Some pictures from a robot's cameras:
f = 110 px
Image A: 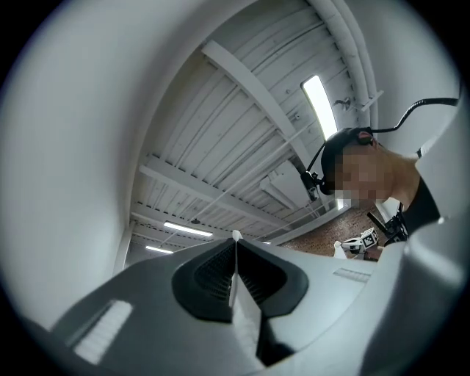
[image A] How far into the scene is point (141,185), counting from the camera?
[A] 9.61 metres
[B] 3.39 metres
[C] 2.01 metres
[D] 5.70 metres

[C]

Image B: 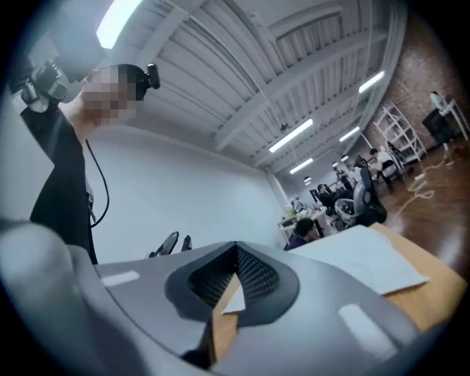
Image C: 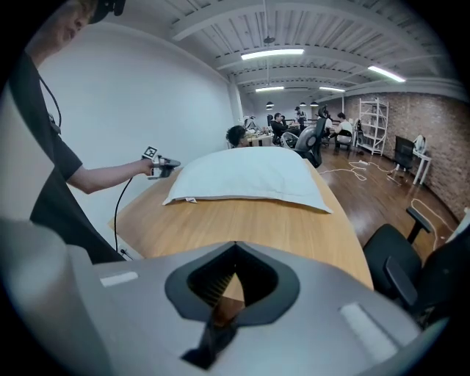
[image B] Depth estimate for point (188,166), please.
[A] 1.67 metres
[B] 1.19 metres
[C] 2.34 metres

[A]

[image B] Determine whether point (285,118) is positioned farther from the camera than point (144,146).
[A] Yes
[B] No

[A]

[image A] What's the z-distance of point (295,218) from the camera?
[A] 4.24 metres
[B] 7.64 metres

[A]

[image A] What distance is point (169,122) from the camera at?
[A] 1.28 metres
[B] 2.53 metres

[A]

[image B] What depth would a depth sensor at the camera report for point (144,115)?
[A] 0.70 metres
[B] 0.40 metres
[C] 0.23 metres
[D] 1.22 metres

[D]

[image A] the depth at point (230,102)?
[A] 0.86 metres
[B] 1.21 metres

[B]

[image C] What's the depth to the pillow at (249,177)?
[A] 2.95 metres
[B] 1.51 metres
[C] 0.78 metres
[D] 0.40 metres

[D]

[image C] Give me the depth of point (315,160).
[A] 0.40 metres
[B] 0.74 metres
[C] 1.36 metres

[C]

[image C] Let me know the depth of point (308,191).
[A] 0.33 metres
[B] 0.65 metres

[A]

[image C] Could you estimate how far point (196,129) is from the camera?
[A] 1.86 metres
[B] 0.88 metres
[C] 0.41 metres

[A]

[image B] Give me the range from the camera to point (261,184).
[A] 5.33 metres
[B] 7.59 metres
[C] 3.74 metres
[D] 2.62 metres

[C]

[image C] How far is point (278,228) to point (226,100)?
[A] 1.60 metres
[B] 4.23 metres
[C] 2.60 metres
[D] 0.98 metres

[B]

